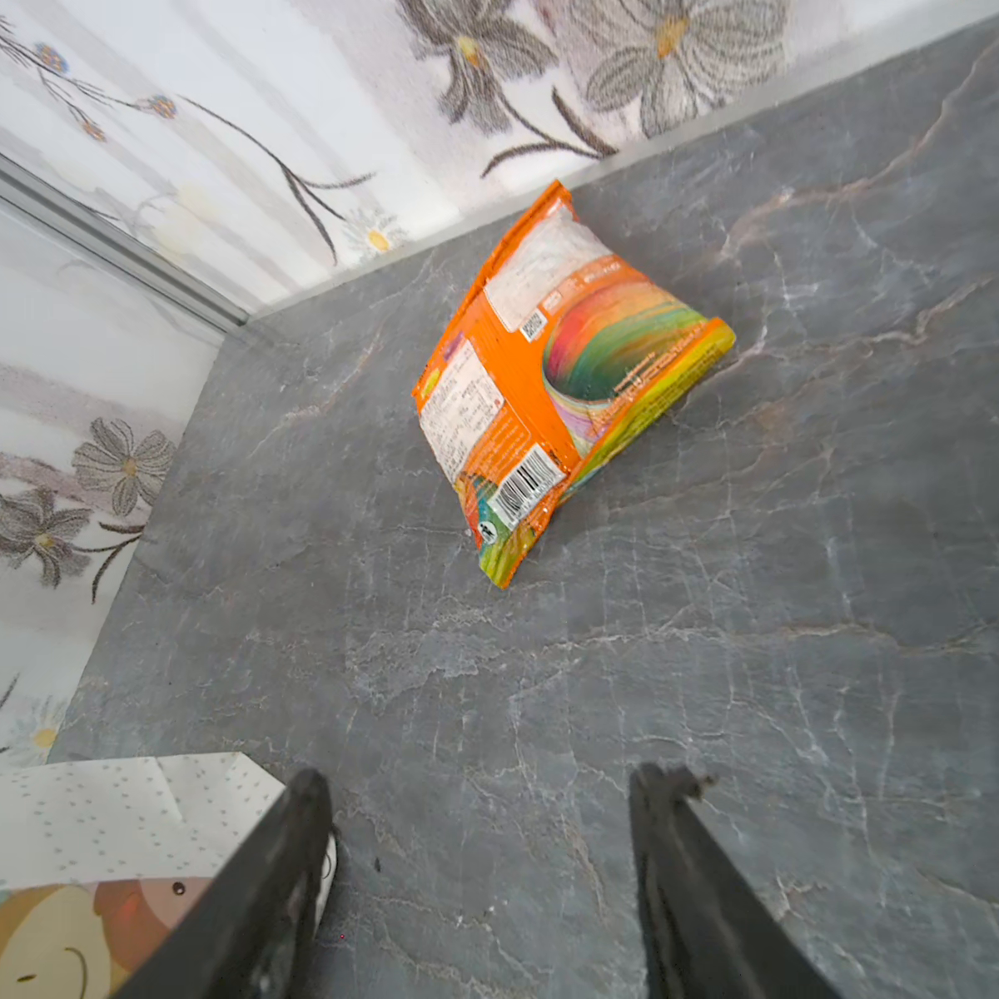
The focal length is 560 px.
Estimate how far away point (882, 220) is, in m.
0.20
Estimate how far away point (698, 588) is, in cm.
19.5
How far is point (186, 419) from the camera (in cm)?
70.5
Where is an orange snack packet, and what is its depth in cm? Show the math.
Location: (565, 355)
Edge pixels: (446, 473), (636, 270)
Size in the image = √((636 - 446)² + (473 - 270)²) = 278 px
Actual size ≈ 11.6 cm
Depth = focal length · actual size / size in the image = 560 · 11.6 / 278 = 23.4 cm
